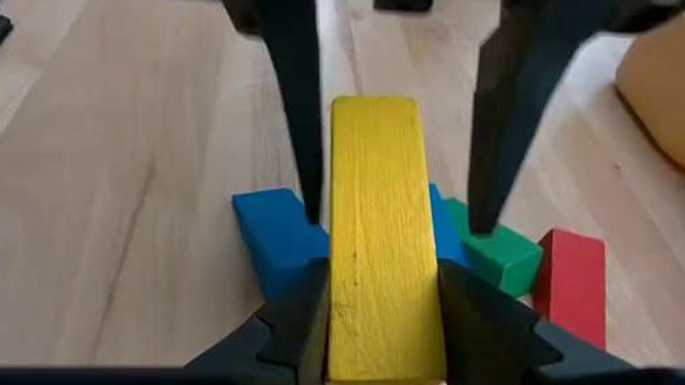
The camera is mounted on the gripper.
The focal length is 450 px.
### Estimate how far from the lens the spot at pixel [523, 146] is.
Looks like 13.0 centimeters.

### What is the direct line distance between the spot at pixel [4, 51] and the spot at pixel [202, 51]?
About 10.7 centimeters.

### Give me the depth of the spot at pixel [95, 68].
It's about 25.4 centimeters away.

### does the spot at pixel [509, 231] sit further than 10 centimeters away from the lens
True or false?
True

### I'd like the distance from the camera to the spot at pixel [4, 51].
Roughly 24.5 centimeters from the viewpoint.

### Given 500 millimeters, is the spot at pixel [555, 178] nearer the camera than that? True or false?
True

